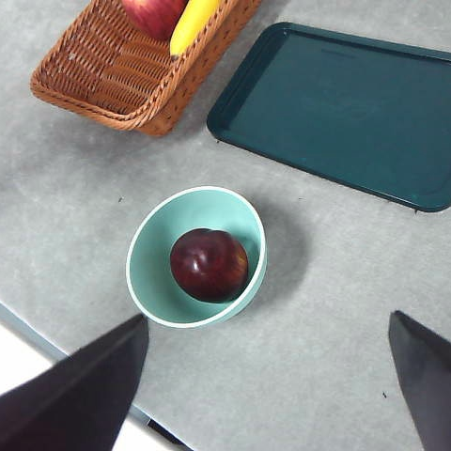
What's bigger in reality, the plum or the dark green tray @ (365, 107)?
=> The dark green tray
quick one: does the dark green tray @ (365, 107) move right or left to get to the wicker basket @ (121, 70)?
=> Left
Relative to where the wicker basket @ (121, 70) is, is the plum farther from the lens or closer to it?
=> Closer
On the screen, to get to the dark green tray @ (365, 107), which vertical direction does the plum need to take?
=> Up
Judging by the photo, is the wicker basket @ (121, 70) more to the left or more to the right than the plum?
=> Left
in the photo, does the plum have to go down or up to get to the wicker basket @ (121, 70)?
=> Up
